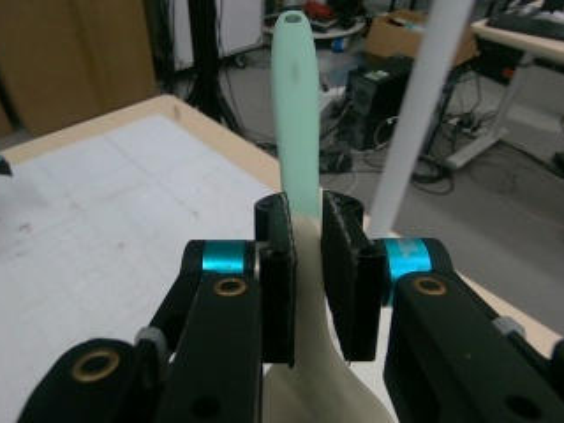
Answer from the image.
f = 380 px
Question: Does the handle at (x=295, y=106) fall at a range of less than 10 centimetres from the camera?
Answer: No.

